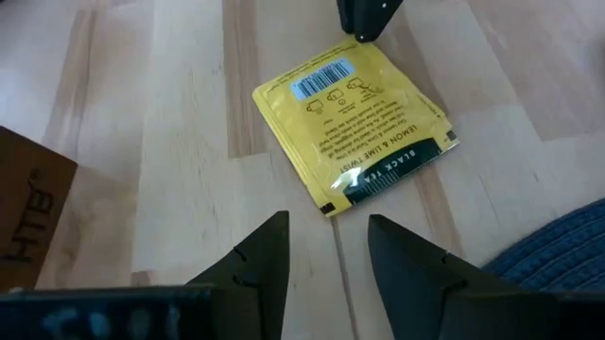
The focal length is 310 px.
Question: How far into the scene is the sachet at (354, 123), counting from the camera? (in centimeters)
Answer: 13.1 cm.

Question: What's farther from the viewpoint: the spot at (268, 245) or the spot at (216, 236)?
Answer: The spot at (216, 236).

Question: Out of the spot at (135, 50) and the spot at (404, 79), which one is the farther away?
Answer: The spot at (135, 50).

Question: does the camera sit more than 9 cm from the spot at (521, 156)
Answer: Yes.

Question: Looking at this photo, what's the depth of the spot at (422, 111)? (in centimeters)
Answer: 12.8 cm.

Question: What's the camera depth reading for the spot at (305, 130)? (in centimeters)
Answer: 13.4 cm.

